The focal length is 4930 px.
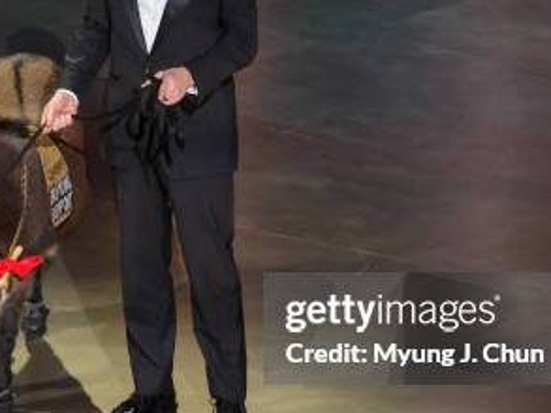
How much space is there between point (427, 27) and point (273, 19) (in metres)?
0.64

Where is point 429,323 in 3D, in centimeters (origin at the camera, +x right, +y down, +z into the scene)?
(42, 32, 1346)

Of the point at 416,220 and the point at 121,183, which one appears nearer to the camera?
the point at 121,183

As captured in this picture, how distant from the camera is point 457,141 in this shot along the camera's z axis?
16.8 m

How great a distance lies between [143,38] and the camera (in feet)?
38.9

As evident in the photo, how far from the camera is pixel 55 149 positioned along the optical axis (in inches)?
514

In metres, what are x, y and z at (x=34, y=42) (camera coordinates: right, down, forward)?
(-0.91, -0.62, 18.67)

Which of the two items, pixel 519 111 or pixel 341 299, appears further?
pixel 519 111

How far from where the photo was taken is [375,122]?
1720 cm

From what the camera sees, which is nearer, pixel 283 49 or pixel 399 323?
pixel 399 323

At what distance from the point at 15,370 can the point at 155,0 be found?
71.8 inches

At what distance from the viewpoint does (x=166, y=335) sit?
40.9 feet

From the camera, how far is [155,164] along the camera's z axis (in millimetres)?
11981

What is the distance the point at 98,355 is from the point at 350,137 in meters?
3.59

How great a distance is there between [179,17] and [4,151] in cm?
71

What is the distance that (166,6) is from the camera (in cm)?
1175

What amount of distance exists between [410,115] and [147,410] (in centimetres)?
485

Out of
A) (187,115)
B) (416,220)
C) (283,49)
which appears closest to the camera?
(187,115)

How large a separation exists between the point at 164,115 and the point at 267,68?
6448 millimetres

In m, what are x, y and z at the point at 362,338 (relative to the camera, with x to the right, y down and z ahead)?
(0.24, 0.36, 13.45)

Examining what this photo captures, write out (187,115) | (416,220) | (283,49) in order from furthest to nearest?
(283,49), (416,220), (187,115)

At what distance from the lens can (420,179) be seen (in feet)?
53.0

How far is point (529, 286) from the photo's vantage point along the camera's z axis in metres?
14.3
